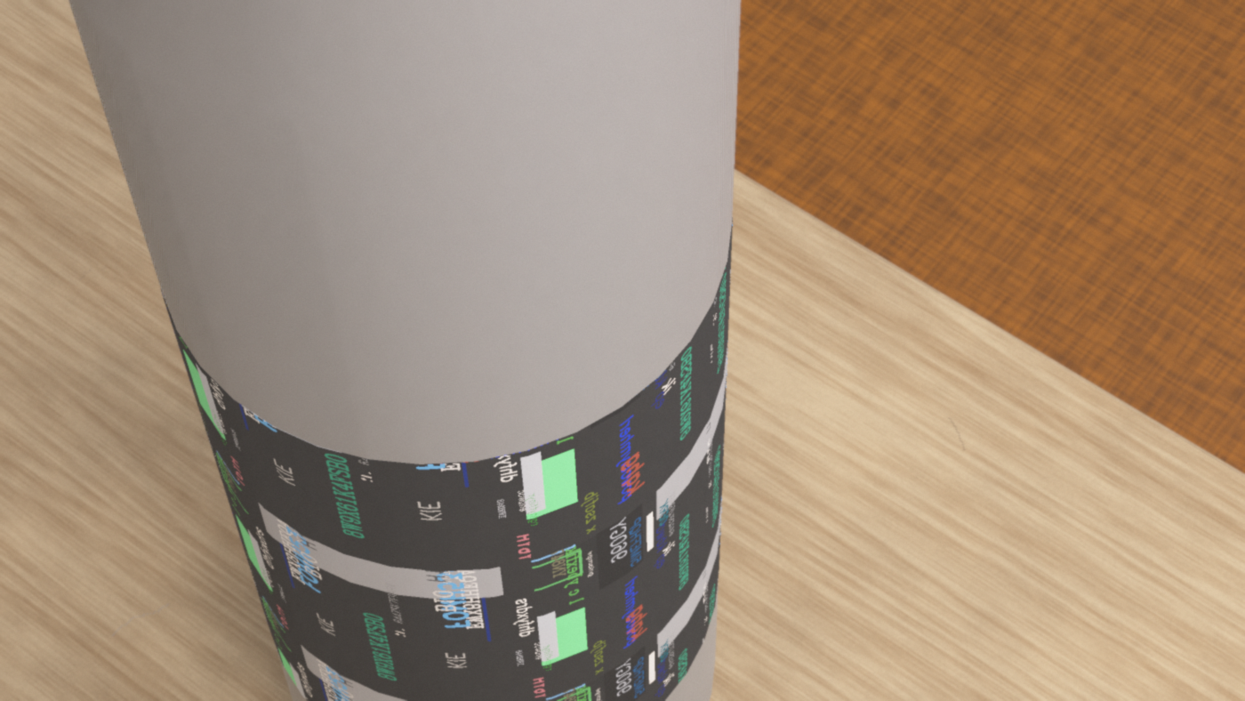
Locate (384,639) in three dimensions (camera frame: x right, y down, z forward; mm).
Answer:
(-39, 48, 389)

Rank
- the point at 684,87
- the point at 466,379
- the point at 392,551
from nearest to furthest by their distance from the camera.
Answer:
the point at 684,87 < the point at 466,379 < the point at 392,551

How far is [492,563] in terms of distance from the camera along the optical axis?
0.36 metres

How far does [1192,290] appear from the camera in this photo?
49.97 inches

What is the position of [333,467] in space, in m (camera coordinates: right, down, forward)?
(-0.042, 0.017, 0.343)

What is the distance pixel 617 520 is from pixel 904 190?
37.79 inches

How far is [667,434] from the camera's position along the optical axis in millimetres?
361

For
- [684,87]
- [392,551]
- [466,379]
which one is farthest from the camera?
[392,551]

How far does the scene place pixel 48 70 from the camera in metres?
0.58

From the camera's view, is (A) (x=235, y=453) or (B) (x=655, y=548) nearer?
(A) (x=235, y=453)

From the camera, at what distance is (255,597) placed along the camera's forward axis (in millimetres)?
499

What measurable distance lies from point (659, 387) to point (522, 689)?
8.1 centimetres

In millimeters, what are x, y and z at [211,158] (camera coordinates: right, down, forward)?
(-50, -23, 286)

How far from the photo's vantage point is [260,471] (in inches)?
14.14

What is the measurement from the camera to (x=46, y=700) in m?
0.49

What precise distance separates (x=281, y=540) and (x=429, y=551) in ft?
0.10

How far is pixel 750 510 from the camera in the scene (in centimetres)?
50.9

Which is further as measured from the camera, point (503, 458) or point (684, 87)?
point (503, 458)

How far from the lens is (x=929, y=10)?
1379 millimetres

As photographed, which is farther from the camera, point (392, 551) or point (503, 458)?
point (392, 551)

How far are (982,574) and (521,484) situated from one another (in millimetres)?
181

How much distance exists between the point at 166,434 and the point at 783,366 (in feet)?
0.45

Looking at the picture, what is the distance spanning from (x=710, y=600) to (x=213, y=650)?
11.5 cm
